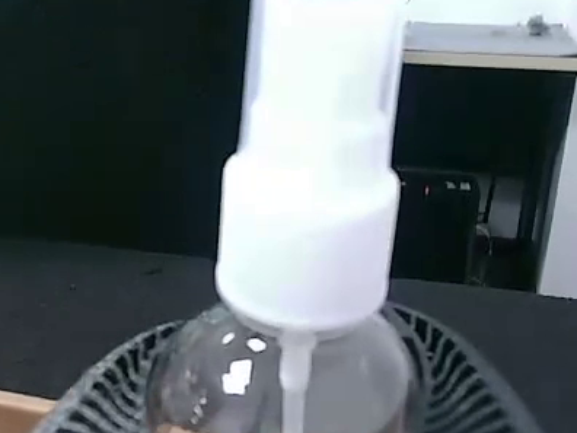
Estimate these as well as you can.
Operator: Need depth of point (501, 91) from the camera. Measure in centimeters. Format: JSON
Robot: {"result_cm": 163.2}
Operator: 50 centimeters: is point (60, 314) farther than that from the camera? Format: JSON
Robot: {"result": false}
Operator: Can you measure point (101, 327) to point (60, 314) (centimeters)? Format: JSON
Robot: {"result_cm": 2.0}
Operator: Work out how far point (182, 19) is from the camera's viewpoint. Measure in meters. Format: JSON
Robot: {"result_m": 0.403}
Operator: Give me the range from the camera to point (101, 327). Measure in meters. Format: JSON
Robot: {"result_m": 0.265}
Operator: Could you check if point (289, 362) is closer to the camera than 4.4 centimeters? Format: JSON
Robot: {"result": false}
